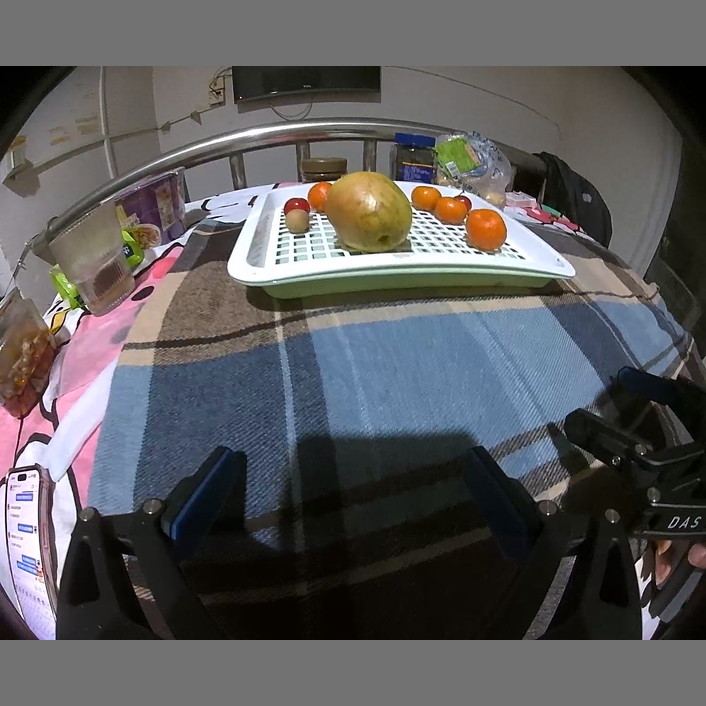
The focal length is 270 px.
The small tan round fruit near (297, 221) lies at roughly 23.4 cm from the camera.
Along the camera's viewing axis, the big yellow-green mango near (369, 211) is 16.7 cm out.
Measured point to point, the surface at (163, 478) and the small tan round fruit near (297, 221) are 24.2 cm apart.
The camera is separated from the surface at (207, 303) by 18.4 cm.
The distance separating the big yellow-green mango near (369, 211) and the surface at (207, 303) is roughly 13.9 cm.
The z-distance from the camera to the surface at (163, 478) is 10.6 cm.
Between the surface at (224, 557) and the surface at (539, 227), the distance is 61.1 cm.
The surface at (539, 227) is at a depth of 36.6 cm.
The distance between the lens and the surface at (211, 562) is 8.4 cm.
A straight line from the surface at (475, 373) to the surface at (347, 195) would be 15.2 cm long.
